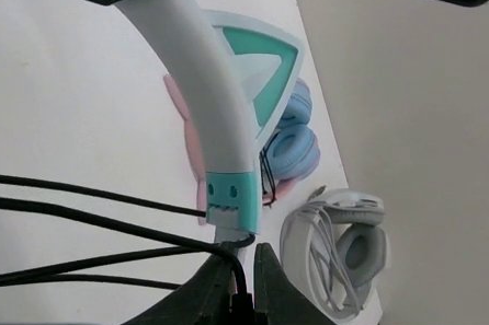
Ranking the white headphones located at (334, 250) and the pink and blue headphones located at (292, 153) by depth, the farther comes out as the white headphones.
